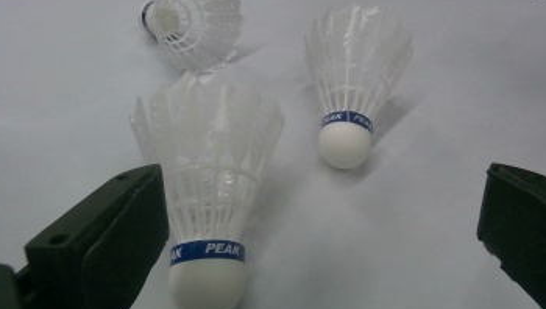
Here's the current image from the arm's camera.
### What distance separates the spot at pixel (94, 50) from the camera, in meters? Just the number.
0.249

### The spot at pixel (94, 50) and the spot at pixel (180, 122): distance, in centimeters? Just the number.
16.9

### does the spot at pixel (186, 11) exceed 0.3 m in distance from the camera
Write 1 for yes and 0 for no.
0

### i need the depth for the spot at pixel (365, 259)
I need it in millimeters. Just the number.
139

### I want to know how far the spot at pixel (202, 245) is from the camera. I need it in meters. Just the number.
0.111

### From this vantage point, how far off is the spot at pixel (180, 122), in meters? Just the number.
0.125

